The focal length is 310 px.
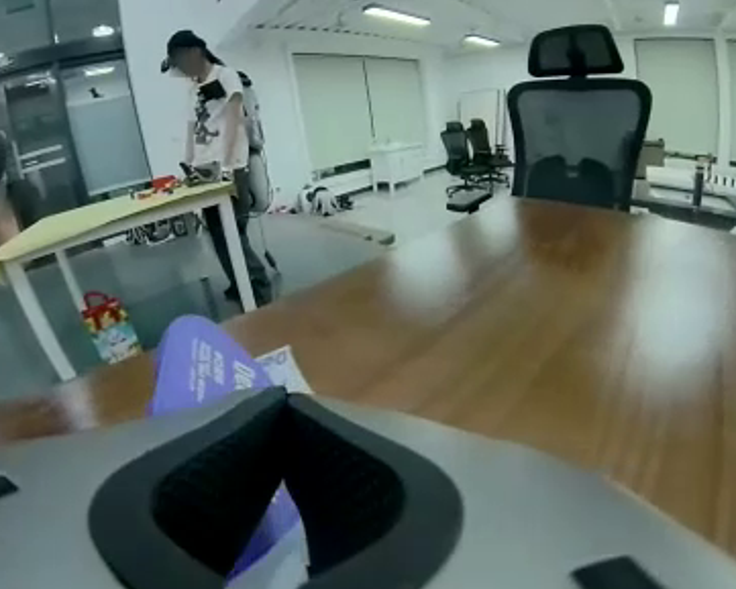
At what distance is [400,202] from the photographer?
4.543 meters

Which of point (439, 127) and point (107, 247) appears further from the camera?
point (439, 127)

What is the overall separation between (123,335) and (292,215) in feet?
10.270

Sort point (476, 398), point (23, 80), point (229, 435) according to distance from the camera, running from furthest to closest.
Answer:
point (23, 80) > point (476, 398) > point (229, 435)

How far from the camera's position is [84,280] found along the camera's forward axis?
225.7 centimetres

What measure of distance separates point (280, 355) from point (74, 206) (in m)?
4.479

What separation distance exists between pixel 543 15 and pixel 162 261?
19.946 ft

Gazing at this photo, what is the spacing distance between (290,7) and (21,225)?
444.5 cm

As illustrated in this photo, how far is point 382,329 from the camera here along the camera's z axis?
0.279 m

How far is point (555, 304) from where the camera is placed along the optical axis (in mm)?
285

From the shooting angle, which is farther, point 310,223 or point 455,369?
point 310,223

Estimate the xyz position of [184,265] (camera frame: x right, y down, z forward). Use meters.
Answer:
(-1.663, -0.224, 2.479)

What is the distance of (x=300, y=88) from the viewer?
4045 mm

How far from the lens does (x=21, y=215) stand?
221.2 centimetres

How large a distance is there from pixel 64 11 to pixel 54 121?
4.852 feet

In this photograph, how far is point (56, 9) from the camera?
1446 mm

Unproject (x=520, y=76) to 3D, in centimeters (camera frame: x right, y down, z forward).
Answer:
(296.0, -371.0, 464.0)

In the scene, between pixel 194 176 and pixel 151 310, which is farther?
pixel 151 310

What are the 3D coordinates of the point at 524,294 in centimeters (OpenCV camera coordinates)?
(15.6, 0.3, 30.5)

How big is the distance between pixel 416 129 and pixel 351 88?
178.9cm

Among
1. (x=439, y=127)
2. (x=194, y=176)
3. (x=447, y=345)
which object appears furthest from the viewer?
(x=439, y=127)

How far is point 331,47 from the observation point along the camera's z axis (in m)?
3.926

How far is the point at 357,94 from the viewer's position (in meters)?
4.748
